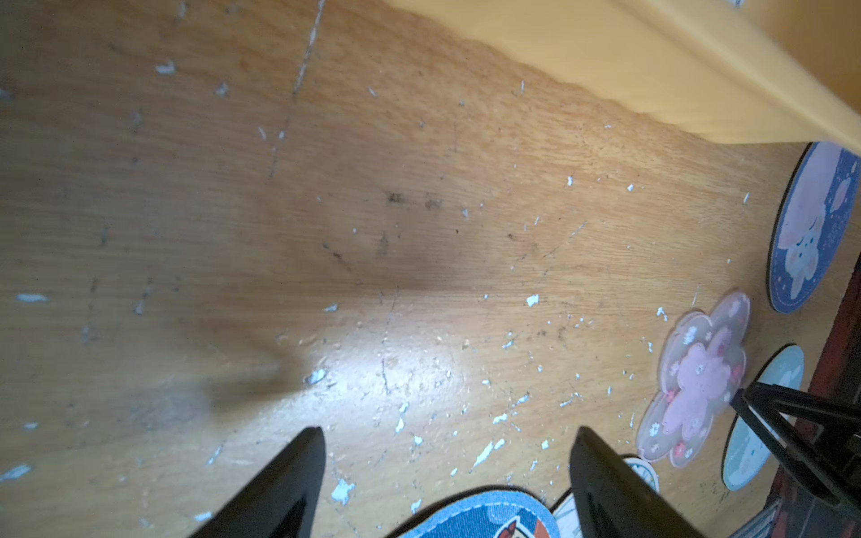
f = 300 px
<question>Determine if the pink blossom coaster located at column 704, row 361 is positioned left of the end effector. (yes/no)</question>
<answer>No</answer>
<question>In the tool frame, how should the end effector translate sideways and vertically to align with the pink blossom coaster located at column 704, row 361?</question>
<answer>Right: 229 millimetres; down: 93 millimetres</answer>
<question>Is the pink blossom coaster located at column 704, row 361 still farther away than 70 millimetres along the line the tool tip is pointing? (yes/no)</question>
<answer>Yes</answer>
